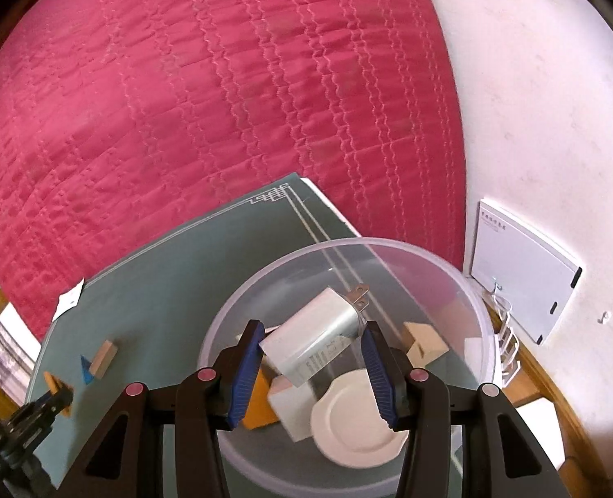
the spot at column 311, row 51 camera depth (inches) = 16.3
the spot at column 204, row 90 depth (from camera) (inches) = 16.0
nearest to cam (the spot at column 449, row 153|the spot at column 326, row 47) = spot at column 326, row 47
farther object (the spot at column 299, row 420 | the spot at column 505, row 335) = spot at column 505, row 335
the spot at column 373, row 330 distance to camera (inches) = 3.9
